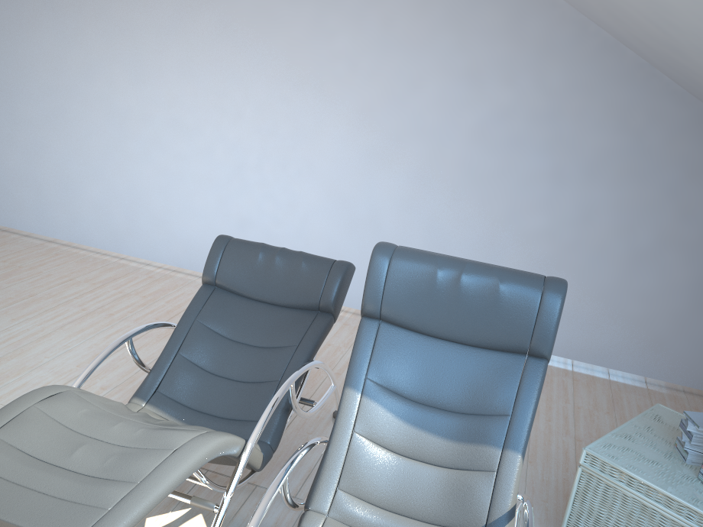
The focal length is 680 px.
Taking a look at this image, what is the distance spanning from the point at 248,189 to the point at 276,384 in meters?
2.59

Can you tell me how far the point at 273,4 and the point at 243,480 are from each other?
3512 mm

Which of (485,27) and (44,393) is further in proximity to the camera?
(485,27)

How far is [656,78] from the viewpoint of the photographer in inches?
169

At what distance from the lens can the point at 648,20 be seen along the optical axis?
2756 mm

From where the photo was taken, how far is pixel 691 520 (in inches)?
100

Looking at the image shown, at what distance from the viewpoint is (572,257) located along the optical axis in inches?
185

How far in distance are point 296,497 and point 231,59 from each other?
10.9ft

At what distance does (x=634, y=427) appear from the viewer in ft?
10.1

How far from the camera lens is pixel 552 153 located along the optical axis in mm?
4572

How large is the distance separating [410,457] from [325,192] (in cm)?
298

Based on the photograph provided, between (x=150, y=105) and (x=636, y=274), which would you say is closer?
(x=636, y=274)

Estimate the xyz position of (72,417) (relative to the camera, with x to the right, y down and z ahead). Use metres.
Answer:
(-0.92, 0.51, 2.23)

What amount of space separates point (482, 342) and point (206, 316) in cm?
141

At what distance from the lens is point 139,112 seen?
5.39 m

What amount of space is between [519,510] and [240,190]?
3407 mm

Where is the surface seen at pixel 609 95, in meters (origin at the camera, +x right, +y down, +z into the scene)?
(1.66, -1.08, 4.38)

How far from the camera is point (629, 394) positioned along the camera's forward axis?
4.57 meters

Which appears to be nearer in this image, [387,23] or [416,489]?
[416,489]

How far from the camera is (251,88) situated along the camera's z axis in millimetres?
5068

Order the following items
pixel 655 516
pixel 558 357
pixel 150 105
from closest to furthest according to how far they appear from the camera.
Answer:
pixel 655 516 < pixel 558 357 < pixel 150 105

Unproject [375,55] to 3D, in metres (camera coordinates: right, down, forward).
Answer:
(0.17, -1.46, 4.74)

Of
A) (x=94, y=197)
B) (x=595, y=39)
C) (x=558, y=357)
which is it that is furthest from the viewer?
(x=94, y=197)
